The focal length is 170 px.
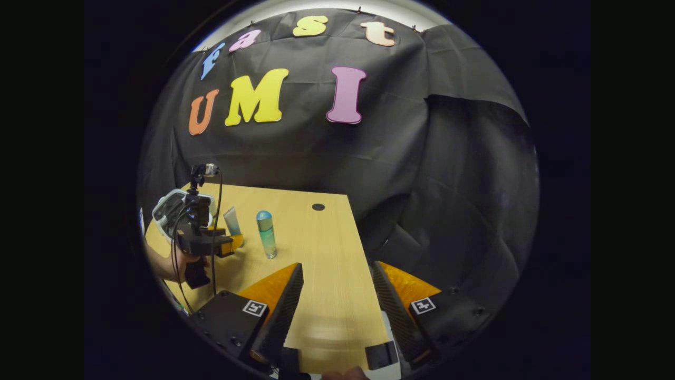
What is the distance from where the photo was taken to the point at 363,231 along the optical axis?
106.4 centimetres

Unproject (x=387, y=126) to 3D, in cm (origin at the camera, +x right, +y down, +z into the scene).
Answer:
(25.7, -44.1, 73.8)

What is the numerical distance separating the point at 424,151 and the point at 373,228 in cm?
60.1

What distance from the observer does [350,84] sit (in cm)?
61.1

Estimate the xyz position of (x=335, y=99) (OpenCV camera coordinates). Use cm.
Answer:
(0.0, -55.0, 65.2)

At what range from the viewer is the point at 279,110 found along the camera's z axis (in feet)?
2.19

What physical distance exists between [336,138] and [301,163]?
0.22 metres

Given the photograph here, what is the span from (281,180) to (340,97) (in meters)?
0.55

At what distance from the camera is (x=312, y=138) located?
754 mm

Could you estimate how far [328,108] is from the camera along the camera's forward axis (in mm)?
680

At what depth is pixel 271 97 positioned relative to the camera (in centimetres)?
62.9

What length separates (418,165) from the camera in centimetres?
85.0

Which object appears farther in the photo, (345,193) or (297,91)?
(345,193)

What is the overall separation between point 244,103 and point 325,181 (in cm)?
63.7

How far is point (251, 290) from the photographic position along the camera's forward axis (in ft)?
0.32

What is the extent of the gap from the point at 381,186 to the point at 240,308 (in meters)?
0.91

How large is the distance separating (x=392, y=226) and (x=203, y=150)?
4.091 feet

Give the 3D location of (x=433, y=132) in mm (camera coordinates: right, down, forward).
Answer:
(496, -424, 703)

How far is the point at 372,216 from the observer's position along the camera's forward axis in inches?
39.74
